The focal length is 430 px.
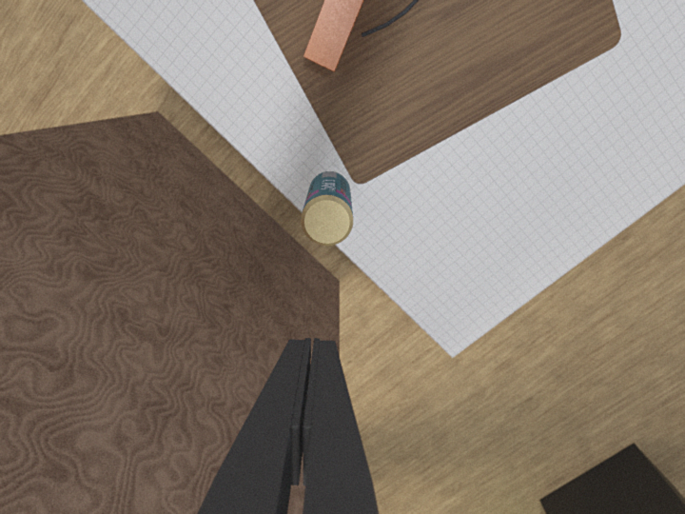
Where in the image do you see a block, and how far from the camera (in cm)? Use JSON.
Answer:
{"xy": [332, 31], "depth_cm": 45.0}

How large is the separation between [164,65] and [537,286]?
0.56 metres

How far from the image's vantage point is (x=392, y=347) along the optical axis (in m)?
1.42

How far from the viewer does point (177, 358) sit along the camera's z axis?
0.57 m

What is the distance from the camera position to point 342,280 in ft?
4.35

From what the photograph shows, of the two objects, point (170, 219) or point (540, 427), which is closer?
point (170, 219)

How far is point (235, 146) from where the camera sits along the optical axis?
532mm

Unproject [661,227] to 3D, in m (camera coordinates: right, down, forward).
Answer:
(0.938, -0.088, 1.268)

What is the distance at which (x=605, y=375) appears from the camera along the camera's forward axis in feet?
4.80

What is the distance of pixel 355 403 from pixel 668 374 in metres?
1.07

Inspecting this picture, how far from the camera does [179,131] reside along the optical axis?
45.50 inches

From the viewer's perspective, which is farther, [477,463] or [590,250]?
[477,463]

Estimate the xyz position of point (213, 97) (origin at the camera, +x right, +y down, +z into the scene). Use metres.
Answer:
(-0.153, -0.189, 0.511)

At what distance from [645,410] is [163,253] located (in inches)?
66.02

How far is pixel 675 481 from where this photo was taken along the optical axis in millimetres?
1649

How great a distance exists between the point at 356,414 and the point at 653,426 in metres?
1.07

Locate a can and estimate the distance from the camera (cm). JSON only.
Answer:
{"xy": [327, 209], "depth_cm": 42.5}

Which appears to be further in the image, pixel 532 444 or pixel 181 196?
pixel 532 444

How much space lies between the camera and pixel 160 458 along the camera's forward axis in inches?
17.95
